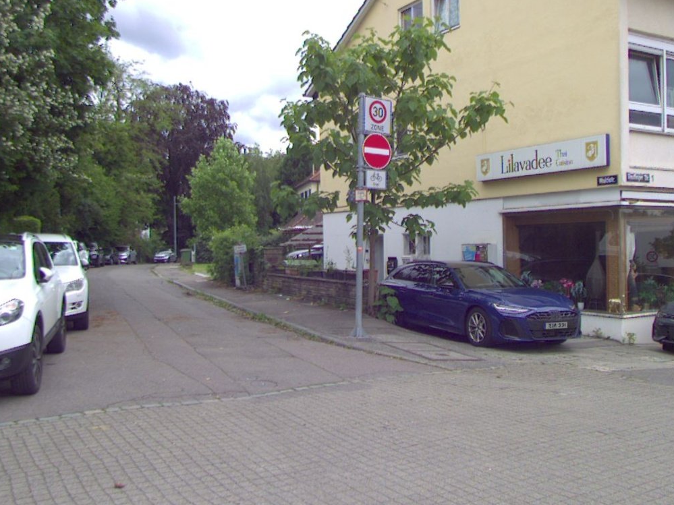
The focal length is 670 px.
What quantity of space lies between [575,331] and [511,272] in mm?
2098

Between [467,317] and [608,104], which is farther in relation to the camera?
[608,104]

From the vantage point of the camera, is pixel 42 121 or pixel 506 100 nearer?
pixel 506 100

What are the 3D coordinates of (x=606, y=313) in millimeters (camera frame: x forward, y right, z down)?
(13431, 5313, 1146)

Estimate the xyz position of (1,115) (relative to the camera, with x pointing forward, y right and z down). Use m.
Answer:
(13.04, -6.66, -2.62)

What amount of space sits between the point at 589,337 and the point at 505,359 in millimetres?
4087

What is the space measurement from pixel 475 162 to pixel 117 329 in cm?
932

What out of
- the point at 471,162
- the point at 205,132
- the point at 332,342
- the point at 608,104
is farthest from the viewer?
the point at 205,132

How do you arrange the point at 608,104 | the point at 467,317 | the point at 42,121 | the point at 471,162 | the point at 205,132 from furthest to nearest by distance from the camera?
1. the point at 205,132
2. the point at 471,162
3. the point at 42,121
4. the point at 608,104
5. the point at 467,317

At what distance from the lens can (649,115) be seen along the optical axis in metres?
13.6

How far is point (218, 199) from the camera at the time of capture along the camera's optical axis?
150 ft

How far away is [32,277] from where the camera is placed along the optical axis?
7.02 metres

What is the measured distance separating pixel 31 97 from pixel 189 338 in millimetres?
6242

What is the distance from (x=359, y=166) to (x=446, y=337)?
3.39m

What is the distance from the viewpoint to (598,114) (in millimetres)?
13416

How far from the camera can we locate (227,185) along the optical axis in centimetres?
4499

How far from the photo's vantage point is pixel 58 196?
3622cm

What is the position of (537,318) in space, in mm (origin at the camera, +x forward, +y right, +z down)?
(11170, 3293, 1045)

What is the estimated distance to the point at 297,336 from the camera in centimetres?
1156

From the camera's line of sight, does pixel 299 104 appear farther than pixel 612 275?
No

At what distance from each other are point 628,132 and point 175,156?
69.0 m

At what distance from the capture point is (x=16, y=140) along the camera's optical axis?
11.9 metres

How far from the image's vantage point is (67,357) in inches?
342
